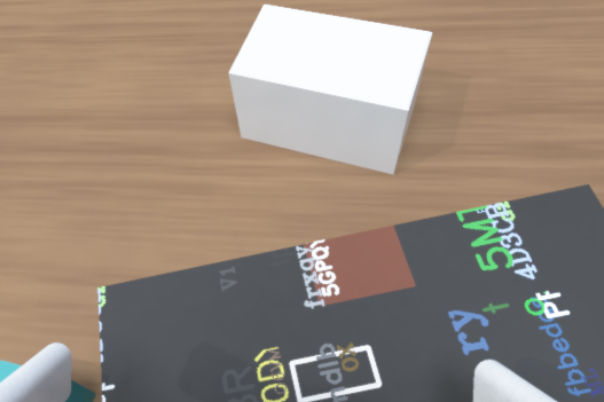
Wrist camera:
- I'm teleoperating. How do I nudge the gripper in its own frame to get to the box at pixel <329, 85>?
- About 2.4 cm right, 8.8 cm up and 5.8 cm forward.
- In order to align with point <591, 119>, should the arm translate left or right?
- The answer is right.
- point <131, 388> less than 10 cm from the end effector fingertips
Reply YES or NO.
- YES
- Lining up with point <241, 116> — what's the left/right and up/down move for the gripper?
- It needs 0.8 cm left and 8.1 cm up.
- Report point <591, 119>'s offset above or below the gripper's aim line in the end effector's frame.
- Shift 7.9 cm up to line up.
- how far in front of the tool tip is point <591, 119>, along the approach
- 8.7 cm ahead.
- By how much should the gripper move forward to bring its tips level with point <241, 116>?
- Point <241, 116>: 8.9 cm.
